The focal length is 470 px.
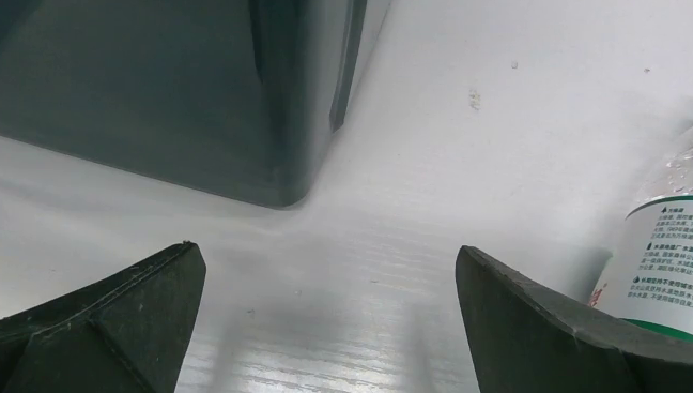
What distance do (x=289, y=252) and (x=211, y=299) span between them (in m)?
0.037

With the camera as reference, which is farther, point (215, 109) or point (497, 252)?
point (497, 252)

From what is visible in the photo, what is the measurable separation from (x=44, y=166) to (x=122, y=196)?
0.141 feet

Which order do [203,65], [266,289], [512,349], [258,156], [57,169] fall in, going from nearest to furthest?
[512,349], [203,65], [258,156], [266,289], [57,169]

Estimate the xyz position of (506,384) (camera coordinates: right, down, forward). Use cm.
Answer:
(3.5, 4.2, 10.2)

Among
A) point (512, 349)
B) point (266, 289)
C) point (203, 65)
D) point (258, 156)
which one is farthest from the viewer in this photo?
point (266, 289)

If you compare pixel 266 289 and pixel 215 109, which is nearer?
pixel 215 109

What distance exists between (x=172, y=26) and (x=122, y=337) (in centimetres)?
7.6

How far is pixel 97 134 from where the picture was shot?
189 millimetres

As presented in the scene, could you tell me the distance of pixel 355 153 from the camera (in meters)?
0.226

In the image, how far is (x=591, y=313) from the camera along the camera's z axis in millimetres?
89

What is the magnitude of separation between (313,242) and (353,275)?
0.075ft

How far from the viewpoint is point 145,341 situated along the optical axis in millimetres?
107

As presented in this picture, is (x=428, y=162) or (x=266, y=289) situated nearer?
(x=266, y=289)

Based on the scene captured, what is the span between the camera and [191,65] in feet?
0.431

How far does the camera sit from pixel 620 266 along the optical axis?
161mm

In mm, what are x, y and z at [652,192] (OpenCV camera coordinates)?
(116, -2, 175)

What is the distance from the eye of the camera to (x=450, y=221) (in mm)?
211

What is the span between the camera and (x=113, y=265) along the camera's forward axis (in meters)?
0.195

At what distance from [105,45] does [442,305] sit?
6.02 inches

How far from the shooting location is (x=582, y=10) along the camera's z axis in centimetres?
28.2

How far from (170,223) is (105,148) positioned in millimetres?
42

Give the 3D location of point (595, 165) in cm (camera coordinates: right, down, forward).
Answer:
(12.2, -1.5, 22.8)
